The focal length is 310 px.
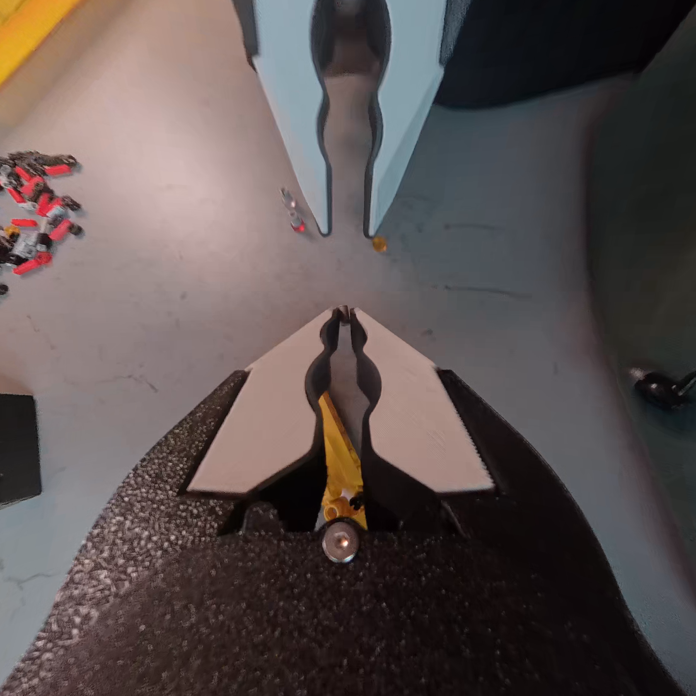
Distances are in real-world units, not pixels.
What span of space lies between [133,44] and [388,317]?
0.29 meters

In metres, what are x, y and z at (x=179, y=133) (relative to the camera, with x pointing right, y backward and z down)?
(-0.117, -0.214, -0.149)

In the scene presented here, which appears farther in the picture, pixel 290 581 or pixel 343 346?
pixel 343 346

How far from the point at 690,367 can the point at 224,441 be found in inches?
6.36

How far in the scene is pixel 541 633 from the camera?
1.70 inches

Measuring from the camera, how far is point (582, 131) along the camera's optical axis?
0.18 meters

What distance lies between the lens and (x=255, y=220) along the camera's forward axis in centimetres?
19.2

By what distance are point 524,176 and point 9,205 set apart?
34.2 centimetres

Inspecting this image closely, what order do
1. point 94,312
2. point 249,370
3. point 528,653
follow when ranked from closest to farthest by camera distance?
point 528,653 < point 249,370 < point 94,312

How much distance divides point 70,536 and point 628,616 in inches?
8.92

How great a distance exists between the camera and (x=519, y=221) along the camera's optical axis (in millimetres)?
171

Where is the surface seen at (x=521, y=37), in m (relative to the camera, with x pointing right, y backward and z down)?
(0.096, -0.169, -0.172)

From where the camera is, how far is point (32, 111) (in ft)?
0.77

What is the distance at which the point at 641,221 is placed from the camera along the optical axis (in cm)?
13.9

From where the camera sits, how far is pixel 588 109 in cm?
17.9

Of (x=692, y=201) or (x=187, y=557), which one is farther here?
(x=692, y=201)

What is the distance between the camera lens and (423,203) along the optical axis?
7.10 inches

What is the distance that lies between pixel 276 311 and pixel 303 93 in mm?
100

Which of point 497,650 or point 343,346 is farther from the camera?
point 343,346

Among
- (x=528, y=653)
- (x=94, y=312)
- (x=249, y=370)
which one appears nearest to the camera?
(x=528, y=653)

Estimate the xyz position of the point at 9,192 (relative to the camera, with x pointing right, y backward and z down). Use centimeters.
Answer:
(-23.6, -21.6, -10.9)

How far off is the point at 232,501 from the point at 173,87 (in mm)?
291

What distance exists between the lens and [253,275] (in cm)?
18.5
